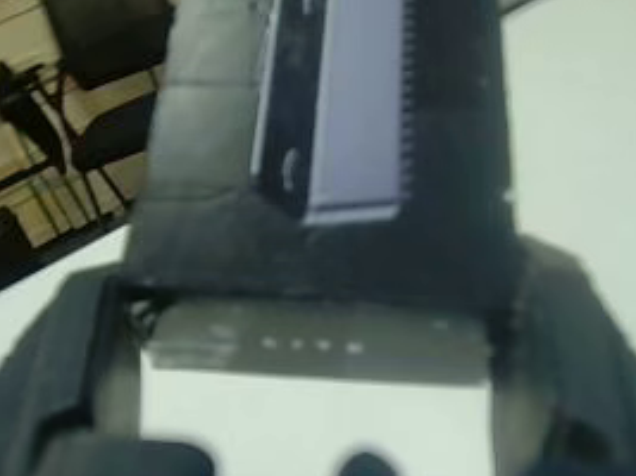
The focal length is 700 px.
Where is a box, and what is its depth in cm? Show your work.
Location: (329, 163)
Edge pixels: (171, 48), (501, 72)
Apparent size = sqrt((501 - 171)^2 + (72 - 48)^2) = 331 px
Actual size ≈ 4.9 cm
Distance from the camera = focal length * actual size / apparent size = 700 * 4.9 / 331 = 10.4 cm
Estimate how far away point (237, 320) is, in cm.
9.3
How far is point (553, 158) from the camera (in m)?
0.469
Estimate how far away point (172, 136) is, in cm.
9.9
